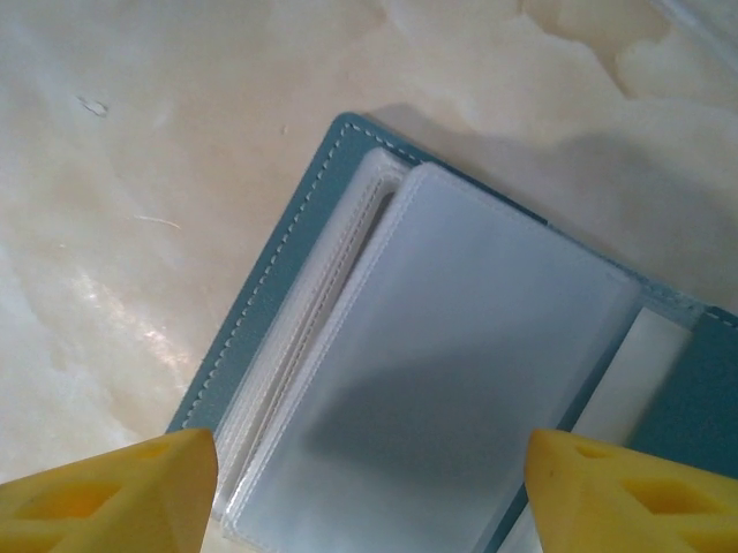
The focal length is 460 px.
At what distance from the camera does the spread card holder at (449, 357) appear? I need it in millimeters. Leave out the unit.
104
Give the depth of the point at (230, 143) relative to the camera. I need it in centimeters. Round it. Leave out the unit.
11
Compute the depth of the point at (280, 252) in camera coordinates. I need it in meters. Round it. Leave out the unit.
0.11
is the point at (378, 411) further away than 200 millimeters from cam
no
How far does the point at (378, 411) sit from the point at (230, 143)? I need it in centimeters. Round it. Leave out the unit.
8
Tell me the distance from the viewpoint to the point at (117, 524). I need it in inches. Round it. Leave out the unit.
2
